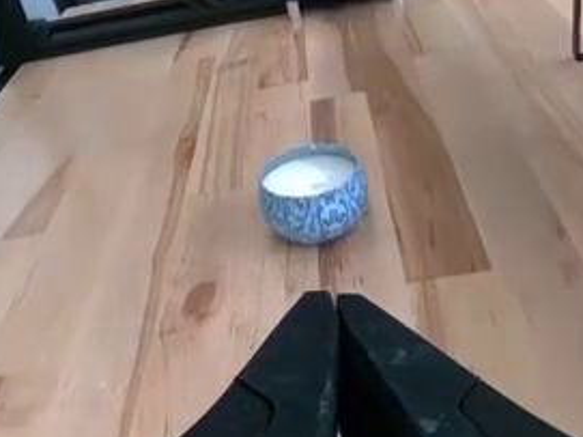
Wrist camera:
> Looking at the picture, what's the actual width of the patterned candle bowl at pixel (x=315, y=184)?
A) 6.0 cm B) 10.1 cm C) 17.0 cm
A) 6.0 cm
